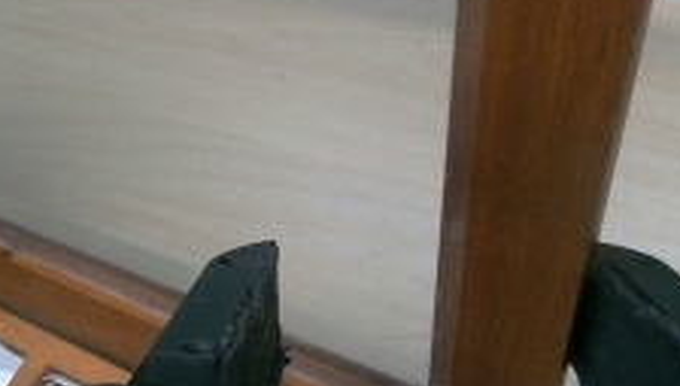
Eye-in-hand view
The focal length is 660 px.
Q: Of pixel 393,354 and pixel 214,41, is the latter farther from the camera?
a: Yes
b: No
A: a
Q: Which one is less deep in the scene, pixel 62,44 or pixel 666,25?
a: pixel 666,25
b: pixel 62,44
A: a
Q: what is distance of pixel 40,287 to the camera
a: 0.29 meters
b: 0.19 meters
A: b
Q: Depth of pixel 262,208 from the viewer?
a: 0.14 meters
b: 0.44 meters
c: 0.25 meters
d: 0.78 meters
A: c
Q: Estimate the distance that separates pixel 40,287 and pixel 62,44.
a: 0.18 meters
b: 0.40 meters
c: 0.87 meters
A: a
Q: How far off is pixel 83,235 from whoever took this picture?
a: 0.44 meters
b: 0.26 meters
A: b
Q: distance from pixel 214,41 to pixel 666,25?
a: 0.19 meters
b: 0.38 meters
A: a
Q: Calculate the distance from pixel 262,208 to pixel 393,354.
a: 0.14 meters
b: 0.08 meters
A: b
